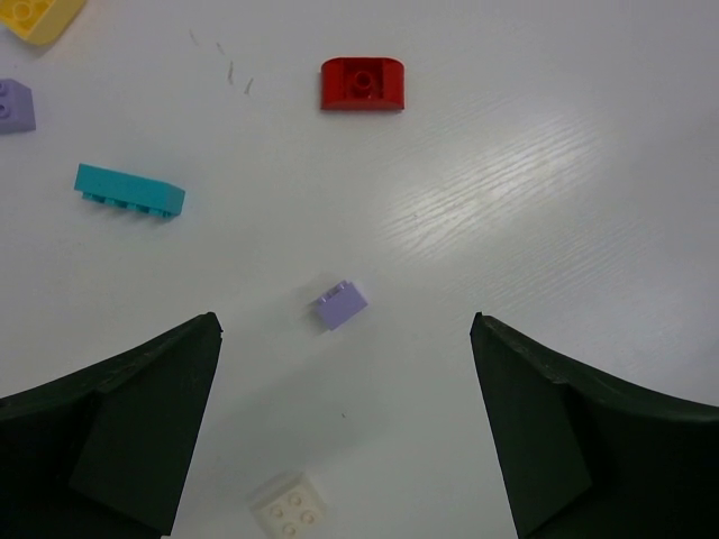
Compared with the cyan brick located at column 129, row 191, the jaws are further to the right in the image.
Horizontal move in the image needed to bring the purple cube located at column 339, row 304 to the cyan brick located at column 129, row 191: left.
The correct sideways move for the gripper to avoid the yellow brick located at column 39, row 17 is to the right.
